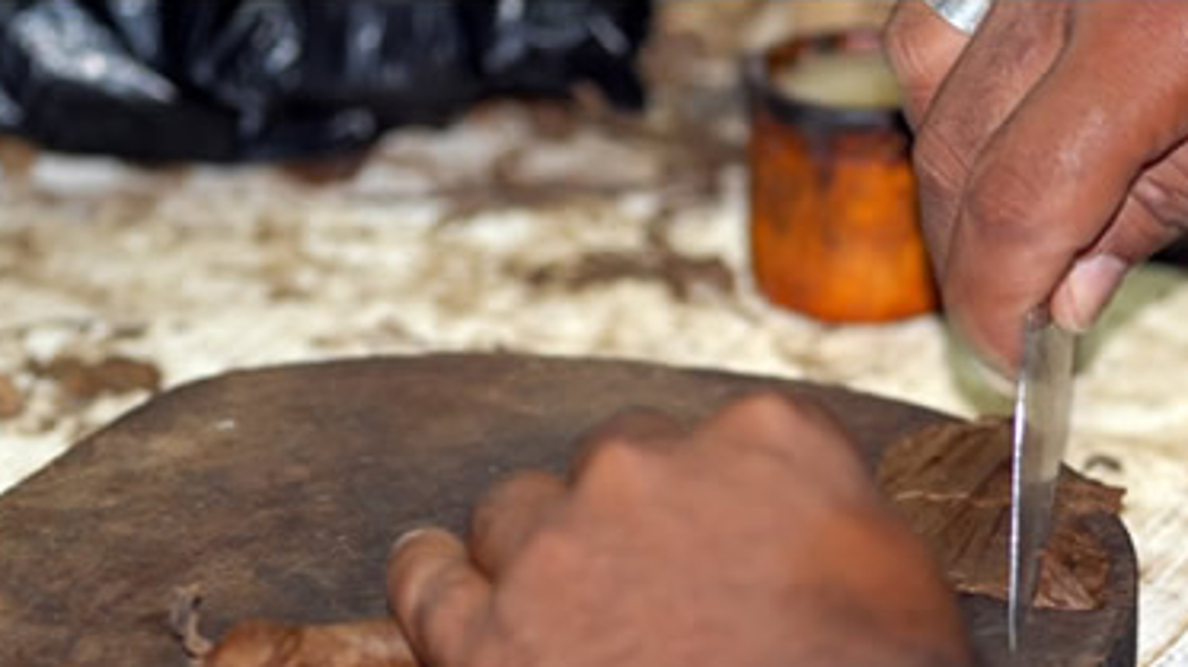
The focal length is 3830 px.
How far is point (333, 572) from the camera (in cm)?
82.3
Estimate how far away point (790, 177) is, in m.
1.146
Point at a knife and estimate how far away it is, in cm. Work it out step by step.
Location: (1036, 454)
Endpoints: (1017, 652), (1049, 317)
Apparent span = √((1049 − 1017)² + (652 − 317)²) = 337 px
Actual span ≈ 7.4 cm
Distance from the camera = focal length × actual span / apparent span = 3830 × 7.4 / 337 = 84.1 cm
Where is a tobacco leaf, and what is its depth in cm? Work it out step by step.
Location: (982, 515)
Endpoints: (886, 451), (1106, 579)
Apparent span = √((1106 − 886)² + (579 − 451)²) = 255 px
Actual span ≈ 5.6 cm
Distance from the camera = focal length × actual span / apparent span = 3830 × 5.6 / 255 = 84.1 cm
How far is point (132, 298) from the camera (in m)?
1.173
